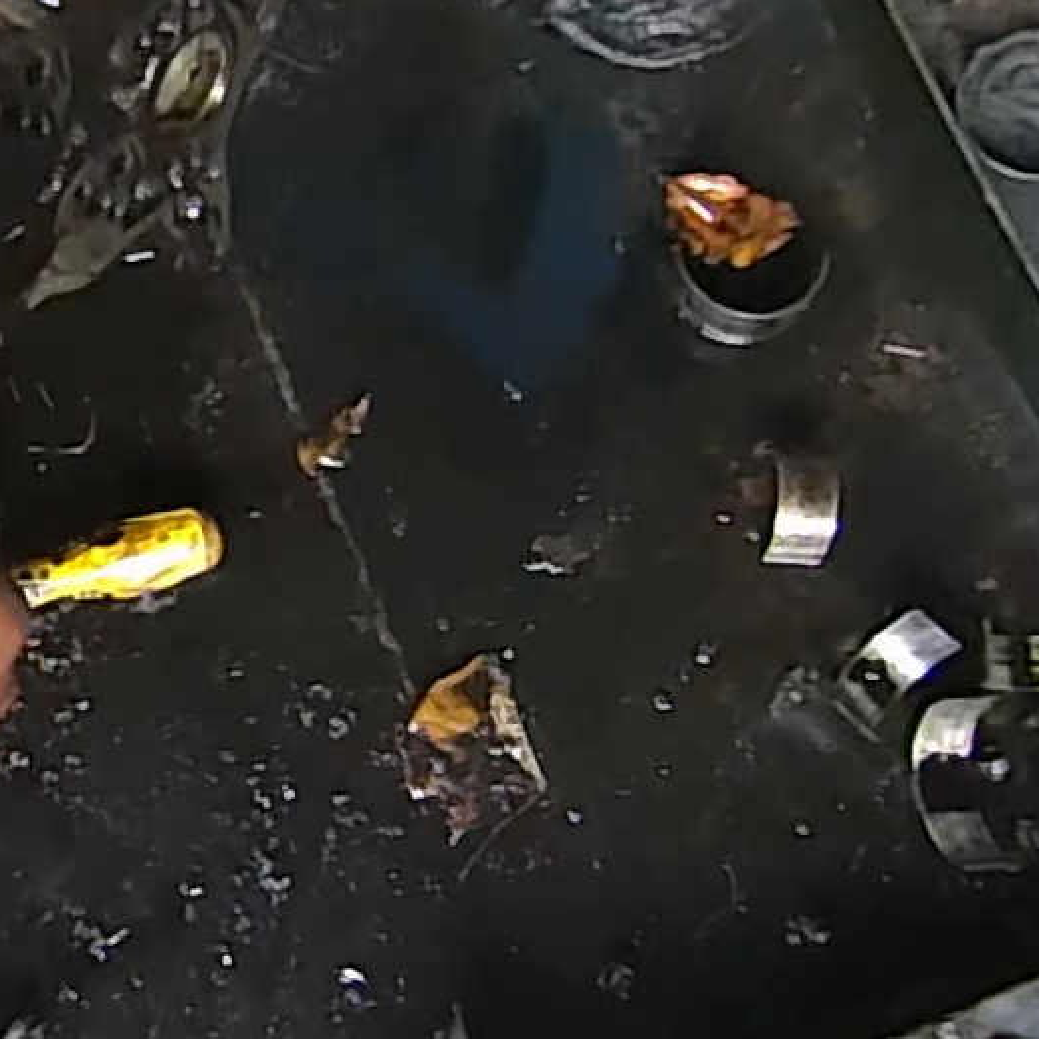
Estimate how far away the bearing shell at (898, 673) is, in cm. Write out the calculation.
Endpoints: (936, 620), (845, 717)
Real size: about 5.7 cm
Size in pixels = sqrt((936 - 845)^2 + (717 - 620)^2) = 133 px
Focal length: about 1220 px
Distance from the camera = focal length * real size / size in pixels = 1220 * 5.7 / 133 = 52.3 cm
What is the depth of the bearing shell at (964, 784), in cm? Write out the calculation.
Endpoints: (951, 698), (970, 872)
Real size: about 7.4 cm
Size in pixels = sqrt((970 - 951)^2 + (872 - 698)^2) = 175 px
Distance from the camera = focal length * real size / size in pixels = 1220 * 7.4 / 175 = 51.6 cm
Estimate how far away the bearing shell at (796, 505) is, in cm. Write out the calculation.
Endpoints: (811, 457), (795, 567)
Real size: about 4.9 cm
Size in pixels = sqrt((811 - 795)^2 + (567 - 457)^2) = 111 px
Distance from the camera = focal length * real size / size in pixels = 1220 * 4.9 / 111 = 53.9 cm
